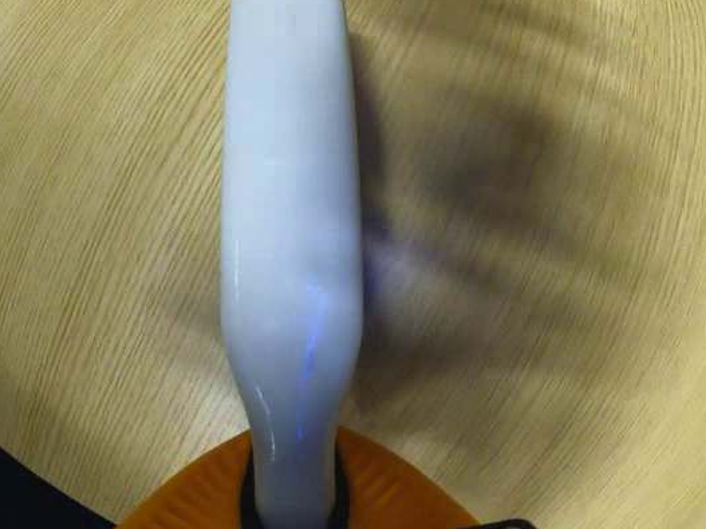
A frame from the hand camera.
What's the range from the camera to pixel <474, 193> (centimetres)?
Approx. 15.6 cm.

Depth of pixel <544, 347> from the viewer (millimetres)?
Approx. 160 mm.

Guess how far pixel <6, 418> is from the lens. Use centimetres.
Approx. 15.9 cm.

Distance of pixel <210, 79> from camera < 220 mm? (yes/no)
Yes.

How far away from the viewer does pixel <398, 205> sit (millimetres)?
Approx. 156 mm.

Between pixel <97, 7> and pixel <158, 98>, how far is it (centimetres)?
Approx. 8.0 cm.

